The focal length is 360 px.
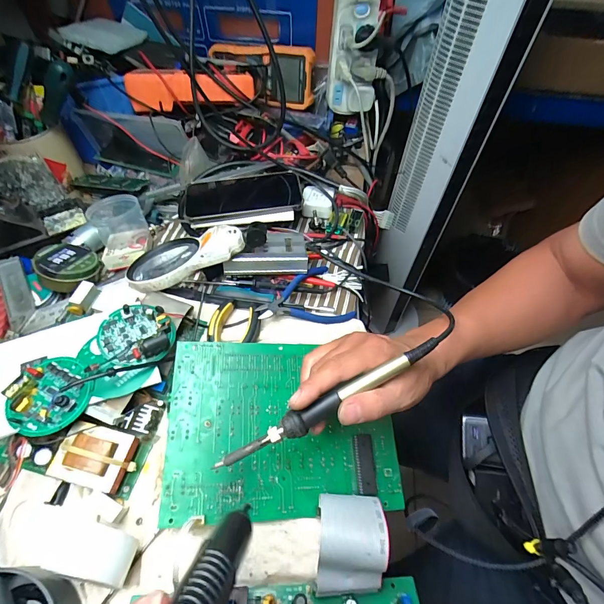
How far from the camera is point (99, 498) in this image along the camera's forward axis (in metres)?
0.303

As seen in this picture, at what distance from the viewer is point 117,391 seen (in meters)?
0.333

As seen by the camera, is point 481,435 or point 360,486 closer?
point 360,486

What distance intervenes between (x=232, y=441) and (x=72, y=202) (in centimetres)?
44.8

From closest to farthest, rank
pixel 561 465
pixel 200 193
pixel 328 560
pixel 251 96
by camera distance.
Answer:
pixel 328 560, pixel 561 465, pixel 251 96, pixel 200 193

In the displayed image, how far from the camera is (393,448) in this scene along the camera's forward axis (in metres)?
0.354

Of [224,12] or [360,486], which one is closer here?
[360,486]

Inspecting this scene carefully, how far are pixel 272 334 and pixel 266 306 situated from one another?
3.6 centimetres

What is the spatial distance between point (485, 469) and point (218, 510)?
278 millimetres

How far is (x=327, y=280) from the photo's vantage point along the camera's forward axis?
47.6 cm

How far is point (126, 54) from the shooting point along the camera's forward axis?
1.733 ft

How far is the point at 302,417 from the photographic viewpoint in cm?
28.9

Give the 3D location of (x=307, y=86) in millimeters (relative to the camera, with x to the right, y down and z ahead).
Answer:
(9, -349, 576)

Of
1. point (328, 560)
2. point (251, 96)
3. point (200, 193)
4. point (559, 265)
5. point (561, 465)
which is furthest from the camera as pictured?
point (200, 193)

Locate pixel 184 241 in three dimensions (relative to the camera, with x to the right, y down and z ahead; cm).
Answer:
(-15.3, -7.9, 46.5)

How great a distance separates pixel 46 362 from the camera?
33.7cm

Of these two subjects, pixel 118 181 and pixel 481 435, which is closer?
pixel 481 435

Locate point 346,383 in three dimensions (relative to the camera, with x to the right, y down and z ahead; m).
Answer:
(0.037, 0.067, 0.293)

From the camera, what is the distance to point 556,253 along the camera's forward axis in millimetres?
374

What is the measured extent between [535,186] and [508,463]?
1190 millimetres

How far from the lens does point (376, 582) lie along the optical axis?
0.277 meters

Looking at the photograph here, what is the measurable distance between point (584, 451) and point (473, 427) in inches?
3.93

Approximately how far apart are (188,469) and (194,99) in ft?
1.572
